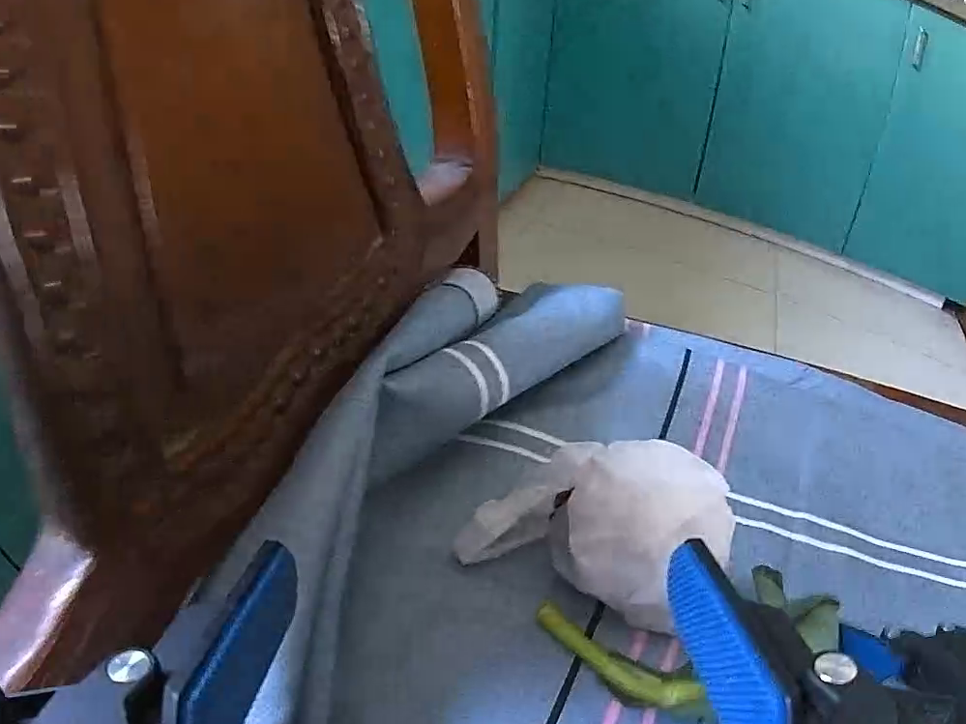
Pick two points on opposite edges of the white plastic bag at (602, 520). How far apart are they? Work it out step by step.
Physical size: about 5.9 cm
Endpoints: (578, 588), (632, 441)
Size in the image = sqrt((632 - 578)^2 + (588 - 441)^2) = 157 px
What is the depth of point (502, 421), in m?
0.304
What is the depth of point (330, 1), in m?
0.170
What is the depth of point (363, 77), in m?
0.198
